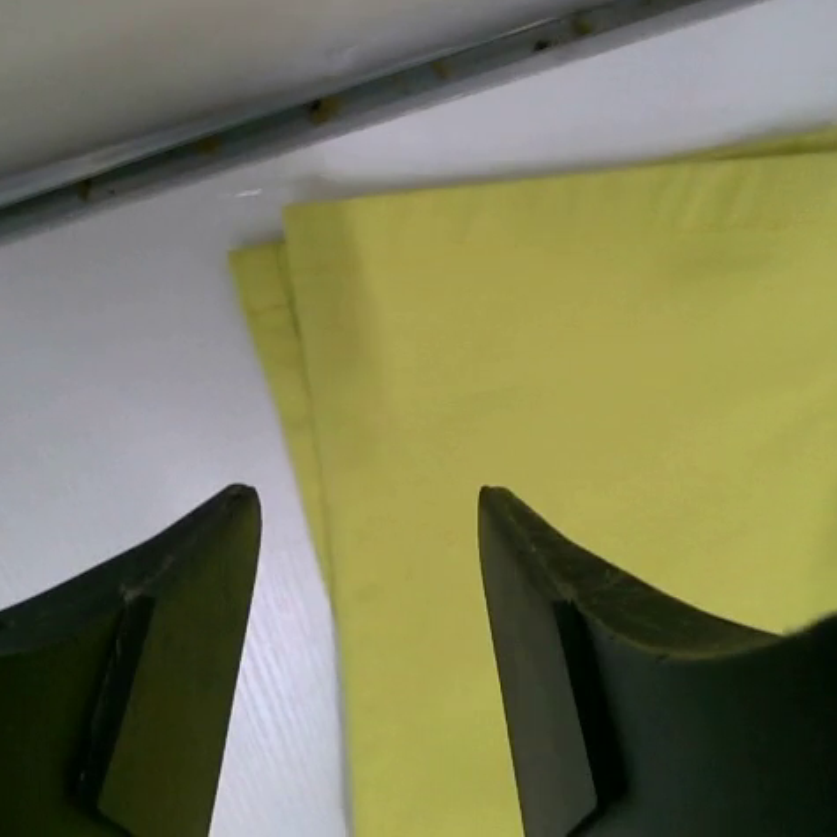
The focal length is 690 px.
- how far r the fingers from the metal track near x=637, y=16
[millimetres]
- About 168 mm from the metal track near x=637, y=16.
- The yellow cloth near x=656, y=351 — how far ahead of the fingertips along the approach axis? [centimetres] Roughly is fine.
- Approx. 8 cm.
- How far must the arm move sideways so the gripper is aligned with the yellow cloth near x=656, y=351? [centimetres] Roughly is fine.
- Maybe 9 cm right.
